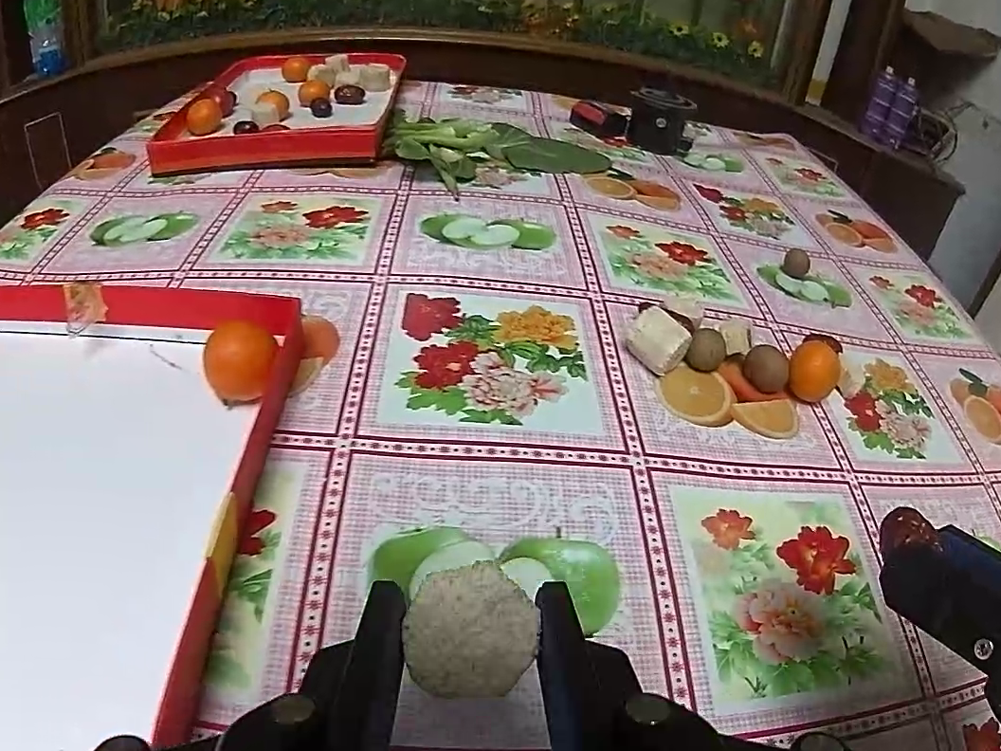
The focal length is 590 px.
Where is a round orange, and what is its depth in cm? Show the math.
Location: (240, 358)
Opposite edges: (228, 403), (248, 320)
Size in the image = √((248 - 228)² + (403 - 320)²) = 85 px
Real size ≈ 3.2 cm
Distance from the camera = focal length · real size / size in the image = 590 · 3.2 / 85 = 22.2 cm
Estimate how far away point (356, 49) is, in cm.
97.9
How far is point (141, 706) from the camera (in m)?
0.136
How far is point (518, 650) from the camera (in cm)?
10.3
